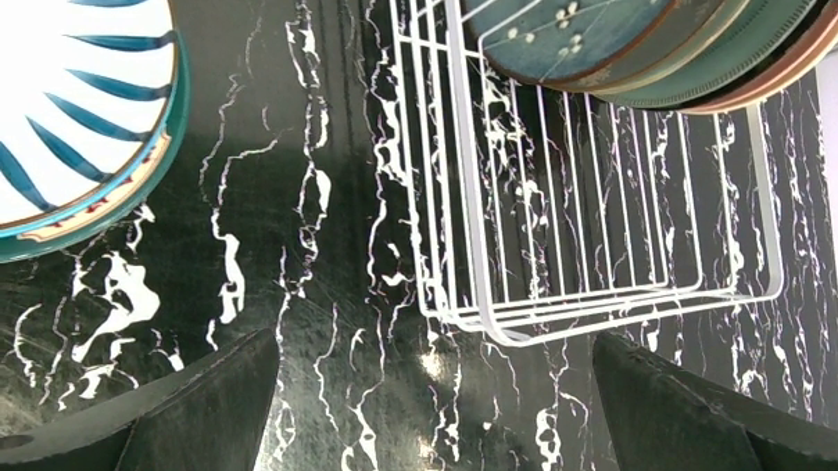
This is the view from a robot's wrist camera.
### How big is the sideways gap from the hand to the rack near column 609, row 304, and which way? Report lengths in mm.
147 to the right

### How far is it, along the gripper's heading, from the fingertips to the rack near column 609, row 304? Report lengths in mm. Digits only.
213

